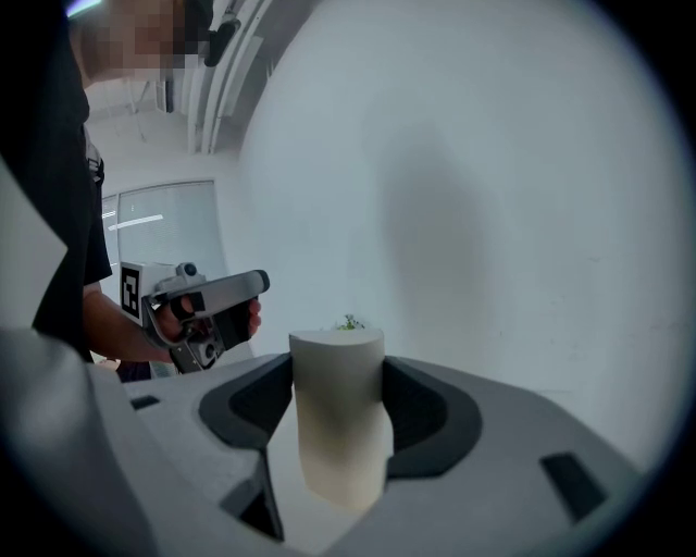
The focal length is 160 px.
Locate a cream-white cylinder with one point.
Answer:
(339, 419)

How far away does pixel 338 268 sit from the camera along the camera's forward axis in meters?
0.58

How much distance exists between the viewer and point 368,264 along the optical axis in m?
0.49

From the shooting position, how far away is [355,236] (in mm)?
498

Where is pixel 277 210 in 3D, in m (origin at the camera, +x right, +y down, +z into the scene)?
(-0.387, -0.364, 0.830)

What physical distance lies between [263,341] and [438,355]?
1454mm

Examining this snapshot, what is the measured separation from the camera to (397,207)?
0.38 meters

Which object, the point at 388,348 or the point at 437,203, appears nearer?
the point at 437,203

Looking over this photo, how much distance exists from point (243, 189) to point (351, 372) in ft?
5.77

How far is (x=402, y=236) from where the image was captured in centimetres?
38.9

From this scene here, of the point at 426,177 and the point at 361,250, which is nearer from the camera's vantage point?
the point at 426,177

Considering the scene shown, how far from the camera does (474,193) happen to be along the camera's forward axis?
24.9cm

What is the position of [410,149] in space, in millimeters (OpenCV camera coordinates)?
(142, -289, 307)

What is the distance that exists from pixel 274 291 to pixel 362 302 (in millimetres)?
764

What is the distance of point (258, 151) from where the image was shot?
0.90m

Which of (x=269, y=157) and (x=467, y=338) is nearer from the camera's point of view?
(x=467, y=338)

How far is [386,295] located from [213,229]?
5.436ft

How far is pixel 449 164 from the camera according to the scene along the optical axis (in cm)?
26.3
